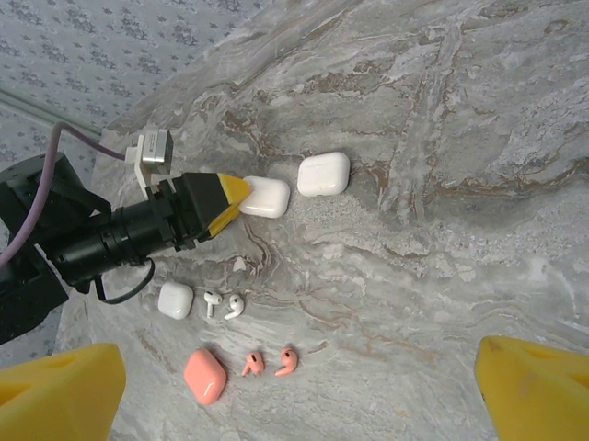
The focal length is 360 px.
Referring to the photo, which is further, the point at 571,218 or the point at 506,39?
the point at 506,39

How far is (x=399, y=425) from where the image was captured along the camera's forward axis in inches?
10.73

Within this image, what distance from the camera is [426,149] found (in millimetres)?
322

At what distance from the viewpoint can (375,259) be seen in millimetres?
325

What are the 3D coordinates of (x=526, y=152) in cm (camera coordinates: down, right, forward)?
(-5.2, 17.5, 27.0)

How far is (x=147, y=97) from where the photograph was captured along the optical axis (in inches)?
29.87

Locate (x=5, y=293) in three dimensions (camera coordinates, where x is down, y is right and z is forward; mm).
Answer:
(59, -234, 287)

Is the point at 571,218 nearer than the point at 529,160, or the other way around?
the point at 571,218

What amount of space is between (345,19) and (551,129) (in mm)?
281

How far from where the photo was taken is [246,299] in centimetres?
41.2

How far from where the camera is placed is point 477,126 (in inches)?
11.78

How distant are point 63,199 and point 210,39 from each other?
467 mm

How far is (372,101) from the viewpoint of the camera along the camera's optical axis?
0.38m

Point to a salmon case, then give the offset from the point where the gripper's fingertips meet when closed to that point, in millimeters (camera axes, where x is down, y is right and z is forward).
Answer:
[204, 375], offset (134, -101, 298)

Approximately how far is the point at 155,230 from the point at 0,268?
12.2 centimetres

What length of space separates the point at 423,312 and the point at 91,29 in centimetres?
71.6

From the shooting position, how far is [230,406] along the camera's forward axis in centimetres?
38.2

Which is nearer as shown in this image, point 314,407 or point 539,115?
point 539,115
